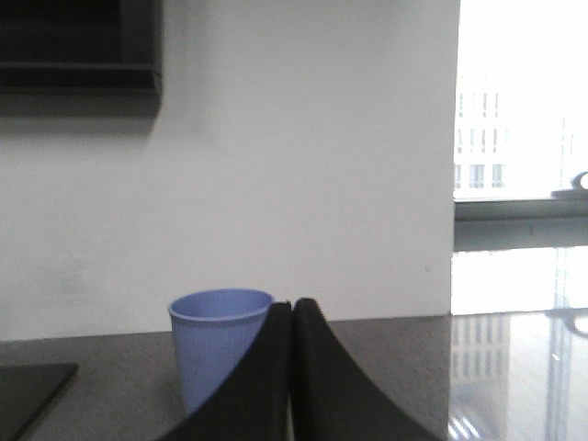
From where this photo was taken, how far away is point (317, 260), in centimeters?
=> 62.4 centimeters
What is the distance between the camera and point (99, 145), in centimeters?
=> 56.5 centimeters
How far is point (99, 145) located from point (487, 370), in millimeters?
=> 516 millimeters
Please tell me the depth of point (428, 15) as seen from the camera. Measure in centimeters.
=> 59.7 centimeters
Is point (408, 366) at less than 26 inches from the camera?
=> Yes
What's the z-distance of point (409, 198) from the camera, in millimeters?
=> 628 millimeters
